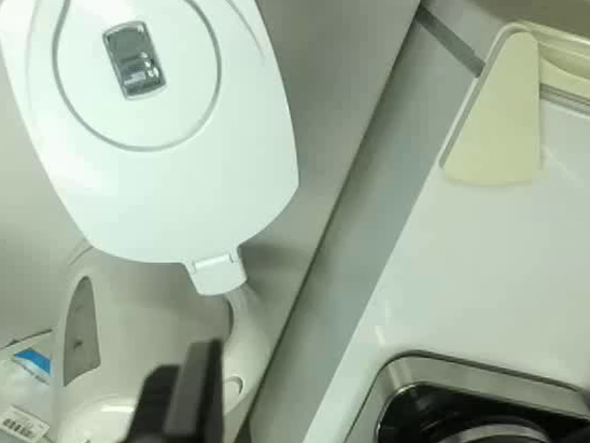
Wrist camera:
Where in the image do you see a white filter jug, and how far from the camera (in meters)? Not visible? Then just say "skip".
column 151, row 109, 0.420 m

the depth at the spot at column 566, row 260 (meters)? Just the number.
0.720

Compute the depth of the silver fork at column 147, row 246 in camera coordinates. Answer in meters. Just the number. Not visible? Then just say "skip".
skip

Please report the distance between the lens and the spot at column 415, row 298. Answer in meters. Just the number.
0.724

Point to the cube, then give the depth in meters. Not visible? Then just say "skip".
skip

